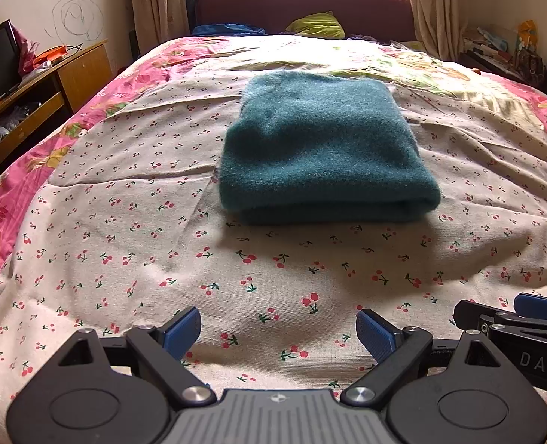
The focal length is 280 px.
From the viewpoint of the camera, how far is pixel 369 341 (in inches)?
4.62

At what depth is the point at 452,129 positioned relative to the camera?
1.271 ft

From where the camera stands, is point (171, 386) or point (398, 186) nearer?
point (171, 386)

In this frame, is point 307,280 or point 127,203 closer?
point 307,280

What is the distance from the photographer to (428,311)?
194 millimetres

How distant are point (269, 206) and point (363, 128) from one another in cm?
13.1

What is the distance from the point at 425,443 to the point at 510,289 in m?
0.281

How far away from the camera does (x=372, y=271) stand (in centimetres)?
24.0

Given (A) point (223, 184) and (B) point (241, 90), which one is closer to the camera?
(A) point (223, 184)

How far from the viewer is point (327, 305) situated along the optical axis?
0.205 meters

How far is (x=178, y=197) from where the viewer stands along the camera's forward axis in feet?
0.984

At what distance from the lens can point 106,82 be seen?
1106 mm

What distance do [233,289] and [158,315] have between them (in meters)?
0.060

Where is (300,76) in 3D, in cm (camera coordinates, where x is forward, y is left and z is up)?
(38.3, -3.9, 22.4)

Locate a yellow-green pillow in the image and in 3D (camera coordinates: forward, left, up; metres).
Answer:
(318, 25), at (1.520, -0.294, 1.339)

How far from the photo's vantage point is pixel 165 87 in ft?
1.659

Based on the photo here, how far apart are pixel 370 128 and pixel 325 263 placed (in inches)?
5.98

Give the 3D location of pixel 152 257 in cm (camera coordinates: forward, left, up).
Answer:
(24.9, 11.7, -3.2)
